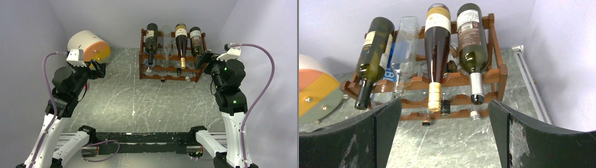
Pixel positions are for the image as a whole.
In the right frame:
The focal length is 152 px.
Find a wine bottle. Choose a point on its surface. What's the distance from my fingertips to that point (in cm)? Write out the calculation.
Where the fingertips would meet: at (444, 102), depth ≈ 14.9 cm
Wine bottle: at (470, 42), depth ≈ 36.4 cm
Forward = object depth − fingertip depth = 36.4 − 14.9 = 21.5 cm
Right of the fingertips ≈ 5.5 cm
Down from the fingertips ≈ -11.7 cm
Straight-line distance = √(forward² + right² + down²) = √(21.5² + 5.5² + (-11.7)²) = 25.1 cm
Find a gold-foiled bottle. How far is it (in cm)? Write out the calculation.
Location: (437, 45)
Edges: (426, 57), (447, 57)
Size in pixels = 447 − 426 = 21 px
Physical size ≈ 5.6 cm
Distance from the camera = focal length × physical size / size in pixels = 152 × 5.6 / 21 = 40.5 cm
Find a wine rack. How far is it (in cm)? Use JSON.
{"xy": [497, 75], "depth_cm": 35.0}
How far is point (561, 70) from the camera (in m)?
0.449
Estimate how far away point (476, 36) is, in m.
0.367
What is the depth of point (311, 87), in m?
0.577
